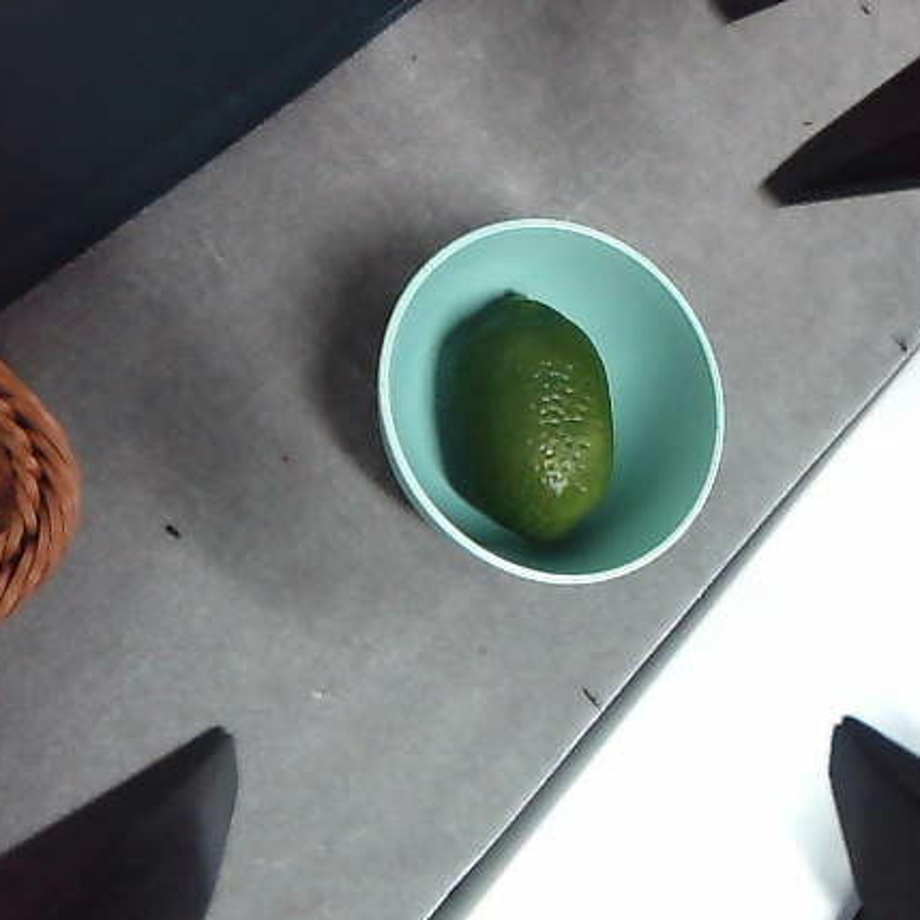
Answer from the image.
<question>In the approach direction, what's the distance between the fingertips and the bowl @ (683, 483)?
A) 21.3 centimetres
B) 5.2 centimetres
C) 10.6 centimetres
D) 2.6 centimetres</question>
<answer>A</answer>
<question>Test item: indicate whether the bowl @ (683, 483) is located left or right of the gripper.
A) right
B) left</question>
<answer>A</answer>
